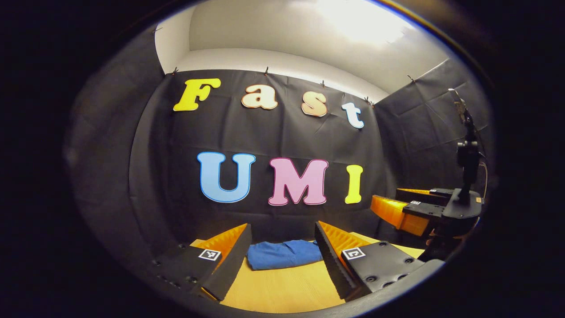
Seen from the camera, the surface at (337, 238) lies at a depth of 95 millimetres.
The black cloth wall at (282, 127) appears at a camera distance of 798 millimetres.
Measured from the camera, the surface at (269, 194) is 733 millimetres away.
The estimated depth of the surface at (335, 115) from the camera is 900 millimetres.
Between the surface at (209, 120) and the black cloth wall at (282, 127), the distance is 429 millimetres.
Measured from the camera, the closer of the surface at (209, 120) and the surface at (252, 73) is the surface at (209, 120).
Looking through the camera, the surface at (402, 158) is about 792 millimetres away.
